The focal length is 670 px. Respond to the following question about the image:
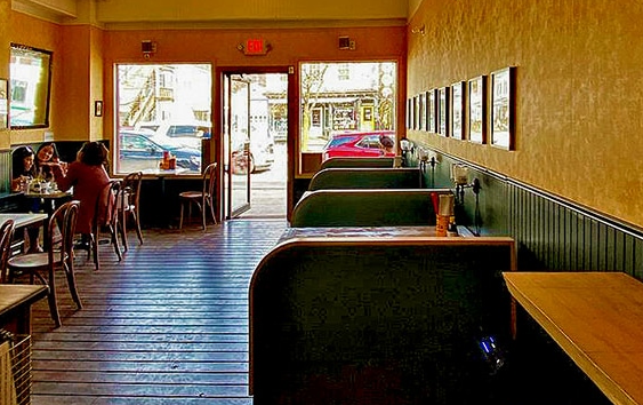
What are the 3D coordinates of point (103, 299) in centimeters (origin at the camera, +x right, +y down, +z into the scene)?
(-184, 81, 571)

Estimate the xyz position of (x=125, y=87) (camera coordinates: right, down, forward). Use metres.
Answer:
(-2.99, -1.75, 10.24)

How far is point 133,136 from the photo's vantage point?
10312 millimetres

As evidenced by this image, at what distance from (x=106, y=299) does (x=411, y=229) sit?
2.83 m

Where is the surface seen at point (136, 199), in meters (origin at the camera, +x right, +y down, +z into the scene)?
(-2.32, -0.04, 8.45)

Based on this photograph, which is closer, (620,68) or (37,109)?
(620,68)

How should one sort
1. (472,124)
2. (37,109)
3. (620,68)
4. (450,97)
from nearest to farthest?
(620,68), (472,124), (450,97), (37,109)

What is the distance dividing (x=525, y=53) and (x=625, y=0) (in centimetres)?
113

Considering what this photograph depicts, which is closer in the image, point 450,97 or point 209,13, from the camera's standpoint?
point 450,97

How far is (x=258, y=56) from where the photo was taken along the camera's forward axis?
32.5 ft

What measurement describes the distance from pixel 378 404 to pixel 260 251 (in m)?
4.88

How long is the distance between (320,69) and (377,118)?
1137 mm

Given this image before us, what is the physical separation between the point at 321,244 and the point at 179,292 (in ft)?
10.8

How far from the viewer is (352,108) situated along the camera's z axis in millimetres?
10124

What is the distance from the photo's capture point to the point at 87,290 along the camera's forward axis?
604cm

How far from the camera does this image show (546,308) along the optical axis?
1.62m

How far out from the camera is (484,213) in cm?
414

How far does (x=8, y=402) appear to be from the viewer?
7.29 feet

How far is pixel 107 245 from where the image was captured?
27.0ft

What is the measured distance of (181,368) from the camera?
13.2ft

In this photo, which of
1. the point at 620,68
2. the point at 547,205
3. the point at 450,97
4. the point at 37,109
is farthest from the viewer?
the point at 37,109

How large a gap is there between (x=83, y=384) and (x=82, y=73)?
6792mm

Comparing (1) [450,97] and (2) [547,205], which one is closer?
(2) [547,205]
